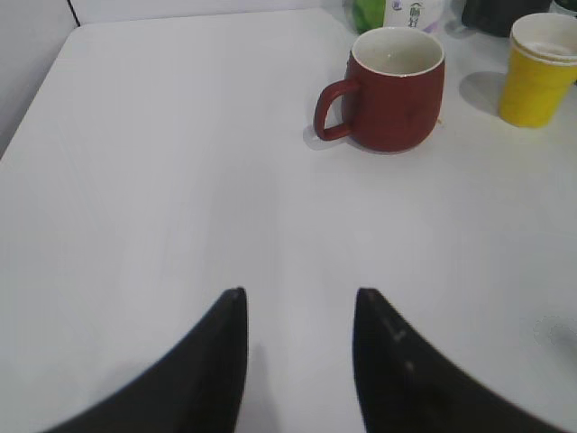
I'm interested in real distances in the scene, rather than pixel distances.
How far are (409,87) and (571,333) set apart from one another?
0.686 feet

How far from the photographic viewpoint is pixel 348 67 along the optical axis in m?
0.392

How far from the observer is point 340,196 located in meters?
0.379

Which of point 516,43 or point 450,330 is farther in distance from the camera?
point 516,43

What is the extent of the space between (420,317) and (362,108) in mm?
182

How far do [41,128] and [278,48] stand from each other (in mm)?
283

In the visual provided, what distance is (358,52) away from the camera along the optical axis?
0.396 m

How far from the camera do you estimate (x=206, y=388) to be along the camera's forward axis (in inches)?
2.93

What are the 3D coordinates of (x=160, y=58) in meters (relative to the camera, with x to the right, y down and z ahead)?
(-0.157, -0.176, 0.547)

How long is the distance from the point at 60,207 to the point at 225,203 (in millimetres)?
142

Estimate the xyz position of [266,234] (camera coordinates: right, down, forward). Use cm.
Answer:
(-1.8, 2.6, 35.5)

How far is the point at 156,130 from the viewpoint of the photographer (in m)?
0.451

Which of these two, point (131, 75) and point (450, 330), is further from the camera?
point (131, 75)

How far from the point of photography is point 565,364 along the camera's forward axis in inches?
10.88

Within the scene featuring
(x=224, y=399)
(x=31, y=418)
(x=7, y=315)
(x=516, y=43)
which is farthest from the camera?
(x=516, y=43)

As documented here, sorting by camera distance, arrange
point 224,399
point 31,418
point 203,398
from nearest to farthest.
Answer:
point 203,398, point 224,399, point 31,418

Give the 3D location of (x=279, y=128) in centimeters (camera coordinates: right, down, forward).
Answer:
(-1.0, -7.4, 44.5)

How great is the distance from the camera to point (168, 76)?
51.9 cm

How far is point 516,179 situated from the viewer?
0.382 meters

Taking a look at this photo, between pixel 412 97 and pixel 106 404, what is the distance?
34.8 centimetres

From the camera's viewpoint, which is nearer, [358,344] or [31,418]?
[358,344]

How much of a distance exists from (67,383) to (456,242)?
0.944 feet

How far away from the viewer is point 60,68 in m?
0.538
